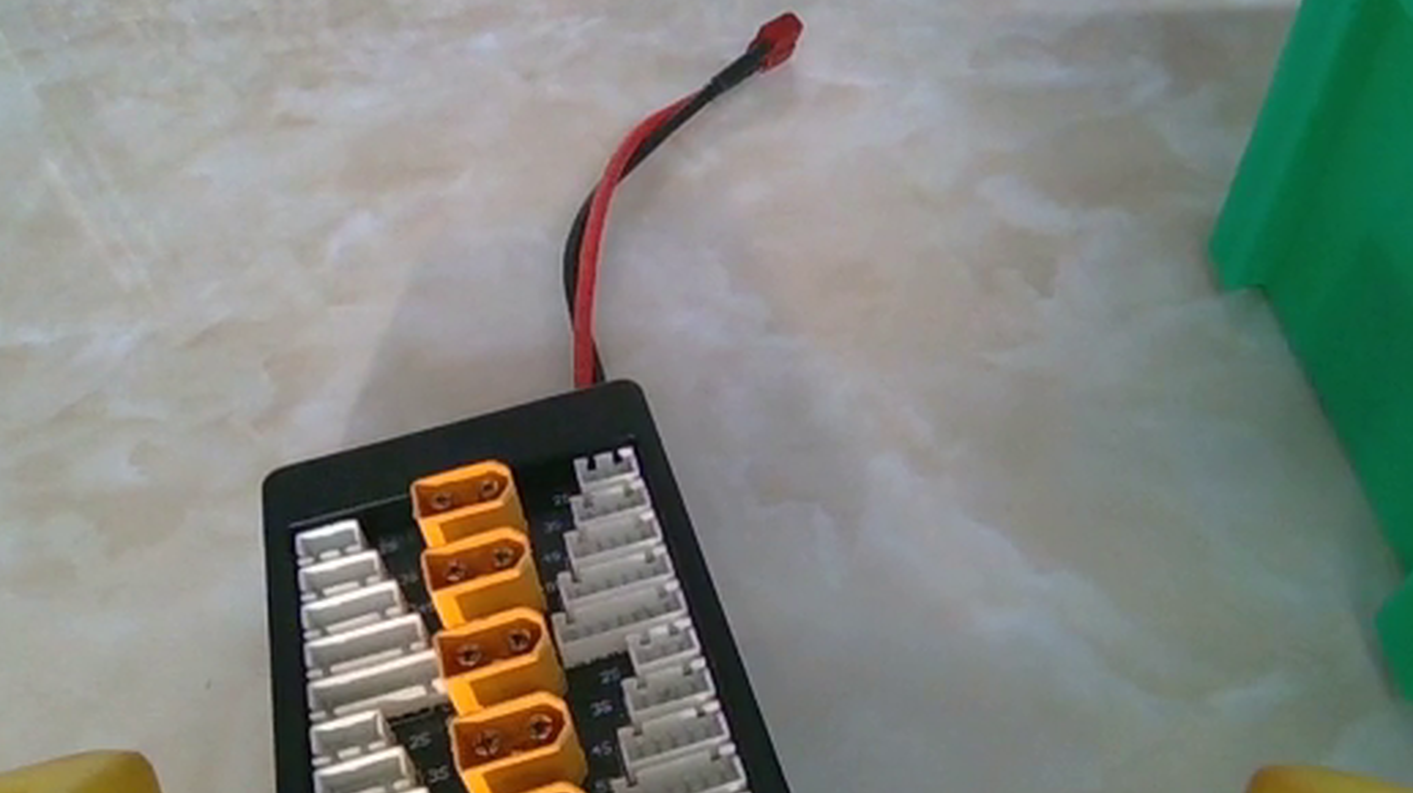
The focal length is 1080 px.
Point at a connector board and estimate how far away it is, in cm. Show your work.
Pixel: (542, 772)
Edges: (277, 748), (761, 726)
Size in the image = √((761 − 277)² + (748 − 726)²) = 484 px
Real size ≈ 6.8 cm
Depth = focal length × real size / size in the image = 1080 × 6.8 / 484 = 15.2 cm
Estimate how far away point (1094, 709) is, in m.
0.166
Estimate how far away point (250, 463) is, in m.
0.209
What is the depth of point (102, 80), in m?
0.309
